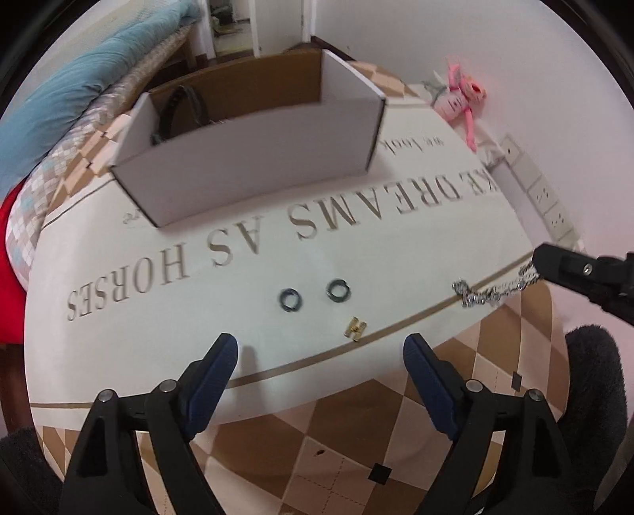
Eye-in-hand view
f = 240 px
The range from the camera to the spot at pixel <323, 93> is 20.4 cm.
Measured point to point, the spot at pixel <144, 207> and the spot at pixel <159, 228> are 2.8 cm apart.
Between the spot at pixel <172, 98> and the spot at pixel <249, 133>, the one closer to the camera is the spot at pixel <249, 133>.
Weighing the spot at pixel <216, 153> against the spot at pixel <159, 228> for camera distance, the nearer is the spot at pixel <216, 153>.
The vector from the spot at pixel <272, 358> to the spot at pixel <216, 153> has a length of 12.4 cm.
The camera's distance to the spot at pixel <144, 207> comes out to 13.5 cm.
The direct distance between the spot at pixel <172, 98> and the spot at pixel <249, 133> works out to 12.5 cm.
